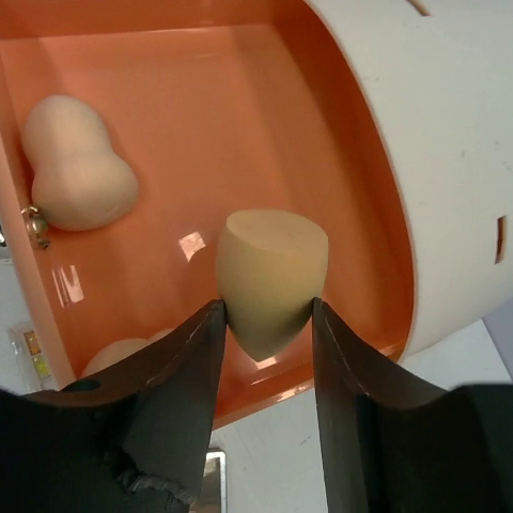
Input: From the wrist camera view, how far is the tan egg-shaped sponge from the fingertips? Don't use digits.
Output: Two centimetres
